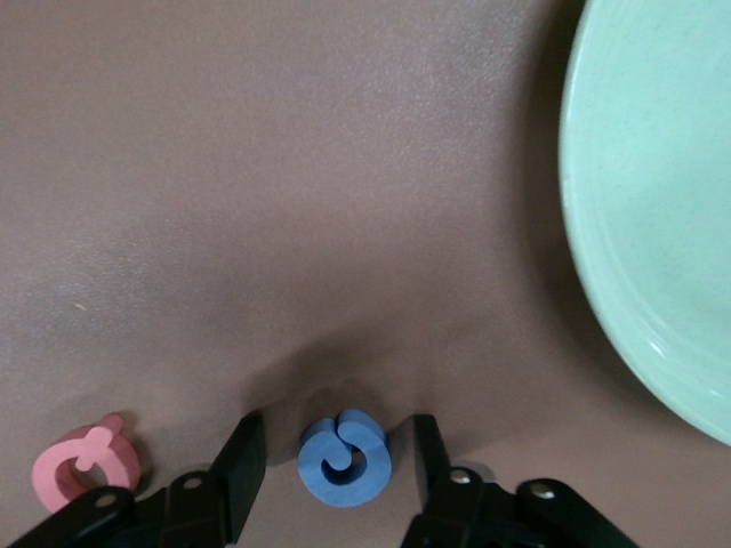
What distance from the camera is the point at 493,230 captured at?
0.455ft

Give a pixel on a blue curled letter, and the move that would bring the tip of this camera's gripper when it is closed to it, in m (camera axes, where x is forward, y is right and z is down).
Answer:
(343, 464), offset (-0.015, 0.002, 0.004)

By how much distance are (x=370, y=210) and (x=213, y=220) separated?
0.05 metres

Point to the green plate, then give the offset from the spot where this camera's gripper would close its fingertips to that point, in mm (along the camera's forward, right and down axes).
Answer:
(661, 227), offset (-28, 102, -75)

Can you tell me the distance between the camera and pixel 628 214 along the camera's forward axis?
0.439ft

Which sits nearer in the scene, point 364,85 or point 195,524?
point 195,524

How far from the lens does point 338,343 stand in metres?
0.15

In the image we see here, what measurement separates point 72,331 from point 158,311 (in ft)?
0.10

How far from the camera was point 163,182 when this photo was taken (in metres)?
0.14

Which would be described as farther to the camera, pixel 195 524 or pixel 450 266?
pixel 450 266

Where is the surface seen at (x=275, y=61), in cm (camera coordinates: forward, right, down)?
(12.9, -2.7, -6.3)

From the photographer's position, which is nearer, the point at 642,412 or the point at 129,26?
the point at 129,26

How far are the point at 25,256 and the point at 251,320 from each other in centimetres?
7.5

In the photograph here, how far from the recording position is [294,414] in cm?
15.1

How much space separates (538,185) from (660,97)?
42 millimetres

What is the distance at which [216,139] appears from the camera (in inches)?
5.26

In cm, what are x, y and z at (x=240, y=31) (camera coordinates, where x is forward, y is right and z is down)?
(12.8, -3.7, -7.1)

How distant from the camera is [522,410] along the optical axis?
15.1cm

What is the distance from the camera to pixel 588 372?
148 mm
